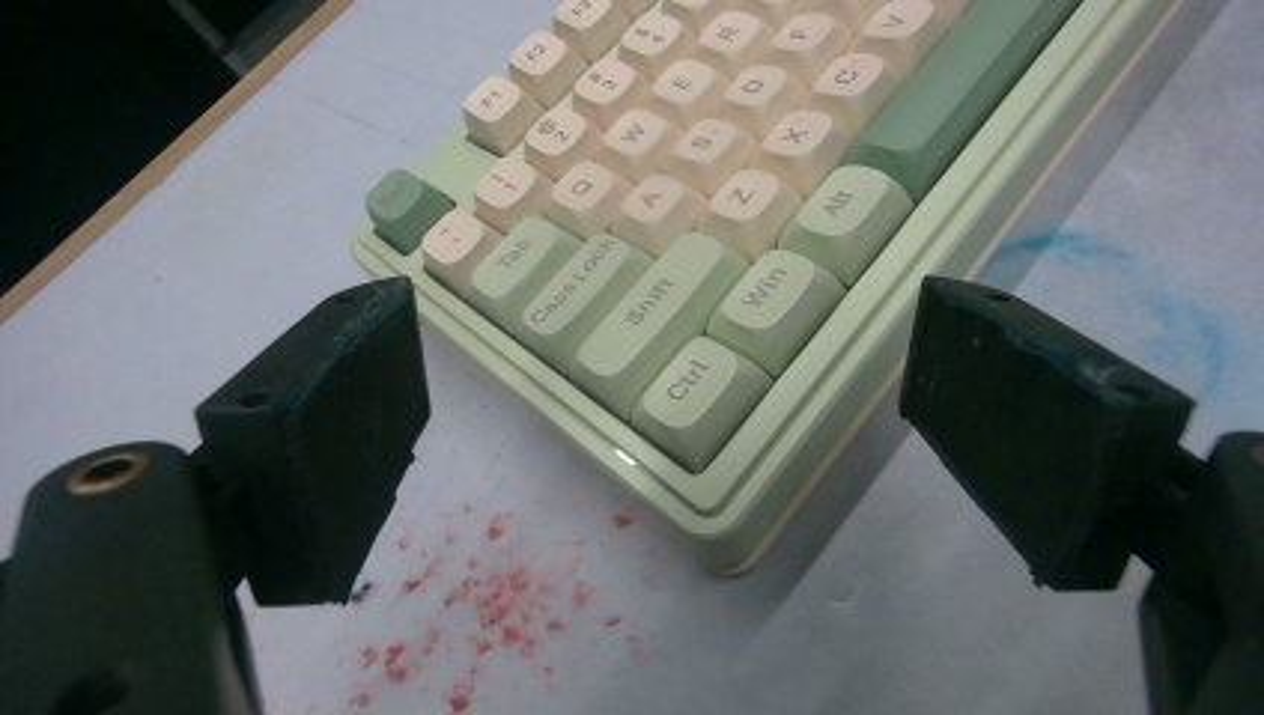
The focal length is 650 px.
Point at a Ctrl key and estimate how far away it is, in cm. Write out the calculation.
Location: (696, 406)
Opposite edges: (660, 448), (736, 356)
Span in the image = sqrt((736 - 660)**2 + (448 - 356)**2) = 119 px
Physical span ~ 2.2 cm
Distance = focal length * physical span / span in the image = 650 * 2.2 / 119 = 12.0 cm
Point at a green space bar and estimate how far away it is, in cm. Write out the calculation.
Location: (919, 132)
Opposite edges: (931, 56), (994, 106)
Span in the image = sqrt((994 - 931)**2 + (106 - 56)**2) = 80 px
Physical span ~ 1.7 cm
Distance = focal length * physical span / span in the image = 650 * 1.7 / 80 = 13.8 cm
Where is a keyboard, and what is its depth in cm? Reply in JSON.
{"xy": [708, 177], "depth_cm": 14.4}
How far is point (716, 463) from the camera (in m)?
0.116
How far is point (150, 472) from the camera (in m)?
0.066
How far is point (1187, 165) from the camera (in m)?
0.134
